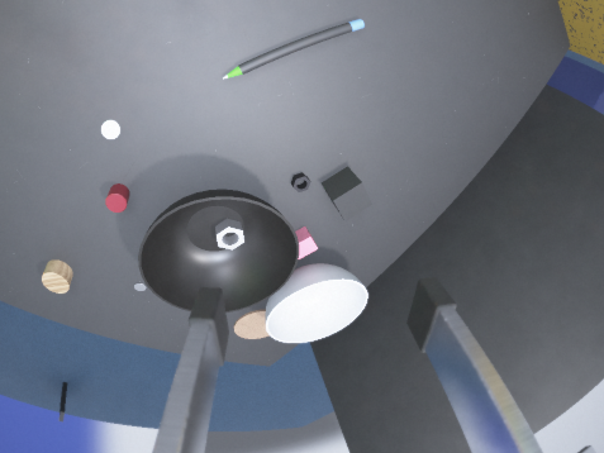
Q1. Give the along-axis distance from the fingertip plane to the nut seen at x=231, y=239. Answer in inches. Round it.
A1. ~9 inches

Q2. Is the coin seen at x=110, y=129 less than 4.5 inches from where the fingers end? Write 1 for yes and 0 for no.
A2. 0

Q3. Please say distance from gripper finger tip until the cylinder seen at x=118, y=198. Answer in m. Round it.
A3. ~0.26 meters

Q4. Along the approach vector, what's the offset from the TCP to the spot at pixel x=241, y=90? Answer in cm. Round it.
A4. ~21 centimeters

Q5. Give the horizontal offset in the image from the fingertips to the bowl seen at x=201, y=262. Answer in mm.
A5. 116 millimeters left

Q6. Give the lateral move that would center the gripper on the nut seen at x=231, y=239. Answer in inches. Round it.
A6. 3 inches left

